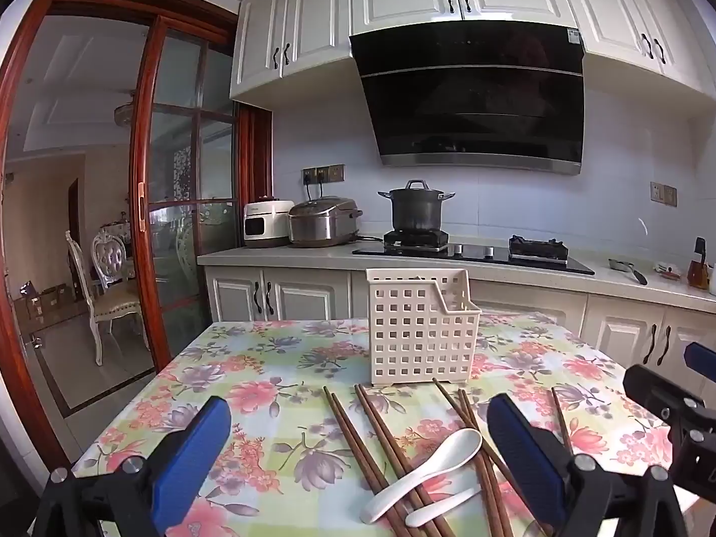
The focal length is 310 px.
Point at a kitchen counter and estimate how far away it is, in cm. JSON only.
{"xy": [311, 255], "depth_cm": 107.8}
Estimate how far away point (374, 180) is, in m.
1.45
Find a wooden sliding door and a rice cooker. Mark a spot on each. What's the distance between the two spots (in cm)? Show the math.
Wooden sliding door: pixel (155, 192), depth ≈ 115.4 cm
Rice cooker: pixel (323, 222), depth ≈ 124.2 cm
Difference across the image ≈ 83.7 cm
Depth difference = 124.2 − 115.4 = 8.8 cm
Distance = √(difference across the image² + depth difference²) = √(83.7² + 8.8²) = 84.2 cm
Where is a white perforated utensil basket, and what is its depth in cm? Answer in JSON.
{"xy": [421, 328], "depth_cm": 38.8}
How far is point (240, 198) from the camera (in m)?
1.64
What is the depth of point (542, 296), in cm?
76.7
